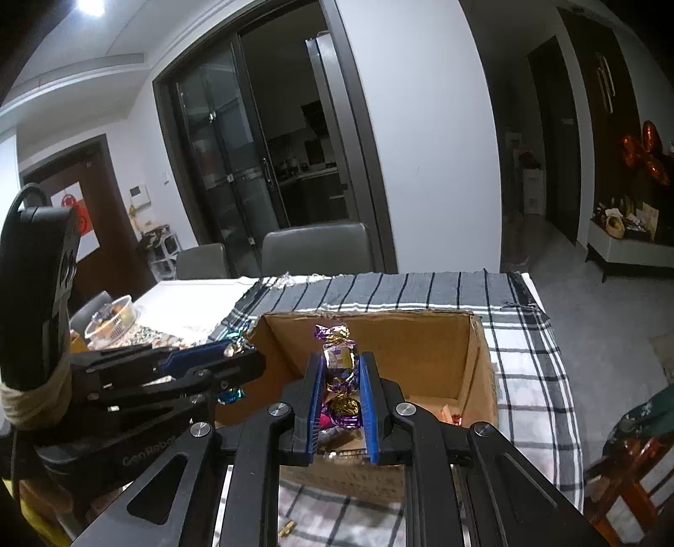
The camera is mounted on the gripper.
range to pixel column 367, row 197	1400 millimeters
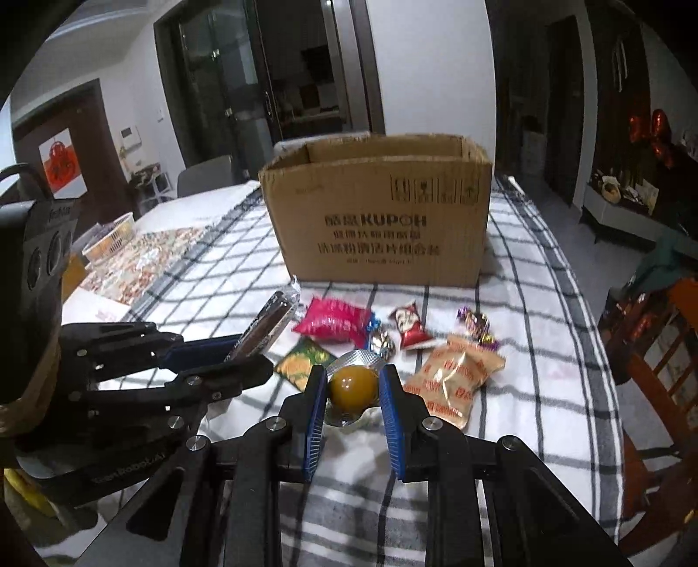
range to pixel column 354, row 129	1439 millimeters
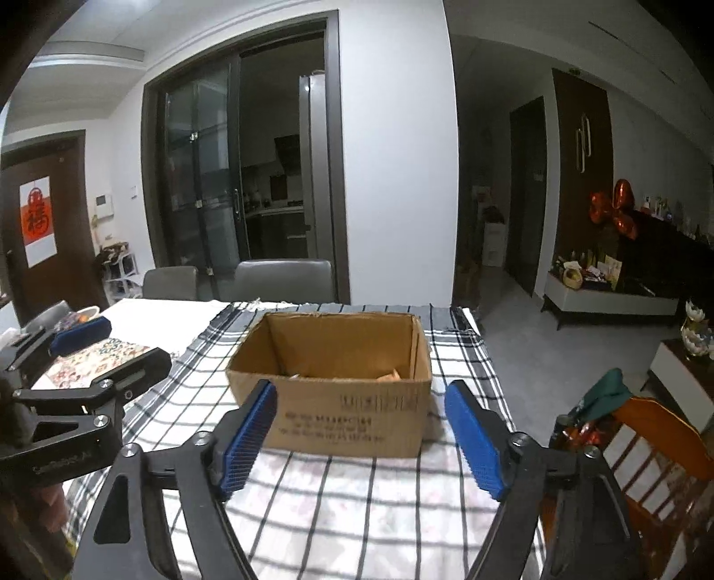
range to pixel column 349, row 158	1278 millimeters
